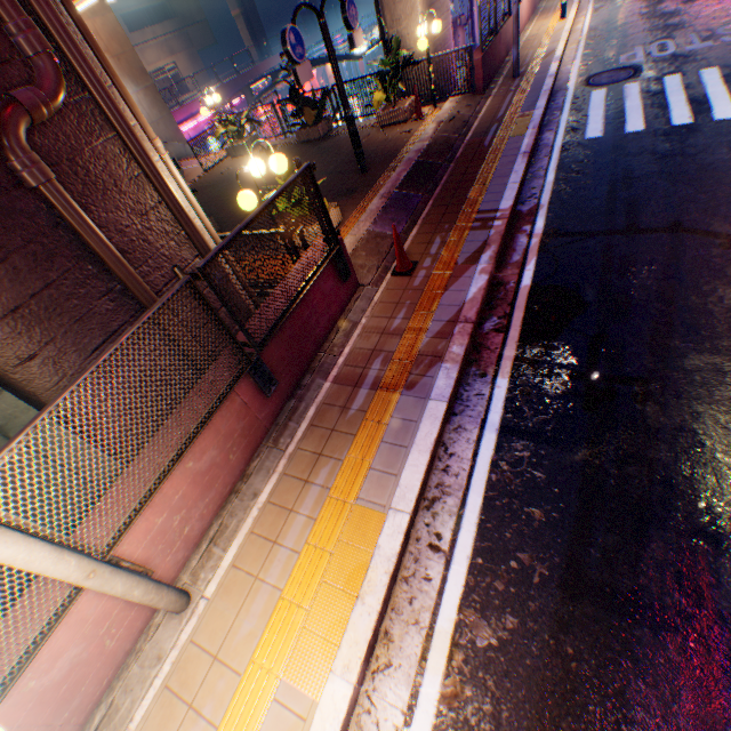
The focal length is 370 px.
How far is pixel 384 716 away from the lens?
9.25 feet

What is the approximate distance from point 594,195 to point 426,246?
317 cm

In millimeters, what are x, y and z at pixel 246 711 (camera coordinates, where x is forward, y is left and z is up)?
(2926, 955, -2766)

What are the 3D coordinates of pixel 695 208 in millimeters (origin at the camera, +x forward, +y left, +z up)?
(5668, -5110, 2435)

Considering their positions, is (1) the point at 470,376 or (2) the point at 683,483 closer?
(2) the point at 683,483

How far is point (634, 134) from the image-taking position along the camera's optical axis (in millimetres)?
7750

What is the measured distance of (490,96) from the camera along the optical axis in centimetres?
1152

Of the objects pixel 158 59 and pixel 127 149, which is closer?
pixel 127 149

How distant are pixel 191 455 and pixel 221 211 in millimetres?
9456

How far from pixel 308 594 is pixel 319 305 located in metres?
3.64

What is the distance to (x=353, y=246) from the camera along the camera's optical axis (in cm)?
706

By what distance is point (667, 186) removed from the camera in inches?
245

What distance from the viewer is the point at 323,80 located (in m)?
40.2

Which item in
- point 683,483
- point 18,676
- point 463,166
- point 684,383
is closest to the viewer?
point 18,676

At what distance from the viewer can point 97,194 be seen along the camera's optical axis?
4070 millimetres

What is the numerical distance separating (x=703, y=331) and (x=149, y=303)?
21.4 ft

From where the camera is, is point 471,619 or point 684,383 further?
point 684,383

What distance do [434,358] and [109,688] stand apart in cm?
467

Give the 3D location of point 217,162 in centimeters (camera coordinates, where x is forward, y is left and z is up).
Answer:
(1484, 600, 823)

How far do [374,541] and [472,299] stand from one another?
3.61m

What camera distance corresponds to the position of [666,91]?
28.4 feet

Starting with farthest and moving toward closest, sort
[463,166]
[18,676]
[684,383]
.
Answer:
[463,166]
[684,383]
[18,676]

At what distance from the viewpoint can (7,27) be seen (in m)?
3.14
